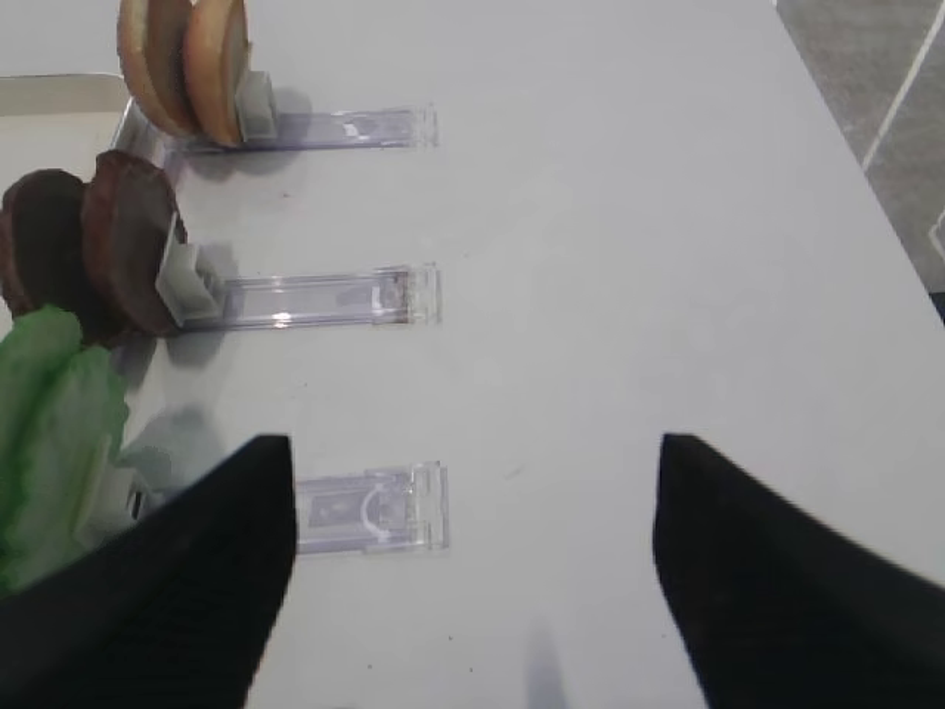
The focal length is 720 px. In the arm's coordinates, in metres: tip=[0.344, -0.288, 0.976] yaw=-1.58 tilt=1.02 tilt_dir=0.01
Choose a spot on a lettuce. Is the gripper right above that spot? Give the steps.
Lettuce: at (52, 429)
Going straight down, the gripper lands at: (487, 691)
Error right in the image ≈ -0.126 m
Error up in the image ≈ 0.052 m
Image right, in the arm's axes = (cos(yaw), sin(yaw)) = (cos(-1.58), sin(-1.58)) = (-0.009, -1.000)
Image up, in the arm's axes = (-sin(yaw), cos(yaw)) = (1.000, -0.009)
Move = error right * image right + error up * image up = -0.126 * (-0.009, -1.000) + 0.052 * (1.000, -0.009) = (0.053, 0.126) m
New position = tip + move = (0.344, -0.288) + (0.053, 0.126) = (0.397, -0.162) m
Length of the move = sqrt(0.053^2 + 0.126^2) = 0.137 m
Lined up (within 0.02 m)? 0.137 >= 0.02, so no
